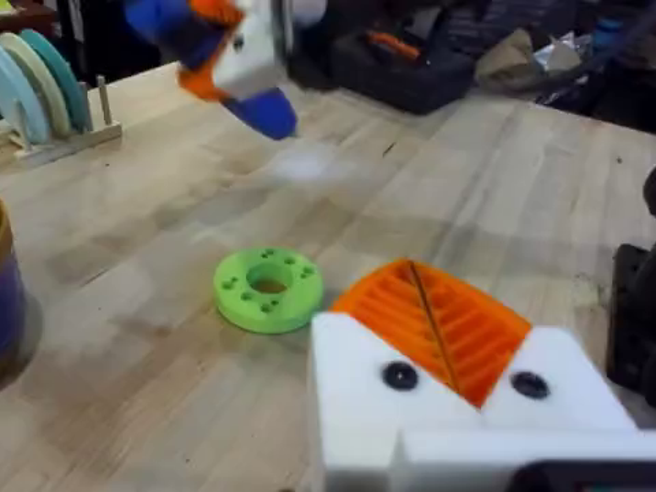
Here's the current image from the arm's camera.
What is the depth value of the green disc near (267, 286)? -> about 408 mm
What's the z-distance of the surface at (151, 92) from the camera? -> about 716 mm
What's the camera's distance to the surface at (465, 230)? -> about 530 mm
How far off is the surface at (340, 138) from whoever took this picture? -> about 673 mm
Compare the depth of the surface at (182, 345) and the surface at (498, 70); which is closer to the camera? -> the surface at (182, 345)
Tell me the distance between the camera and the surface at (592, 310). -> about 453 mm
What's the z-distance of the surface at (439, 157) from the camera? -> about 664 mm
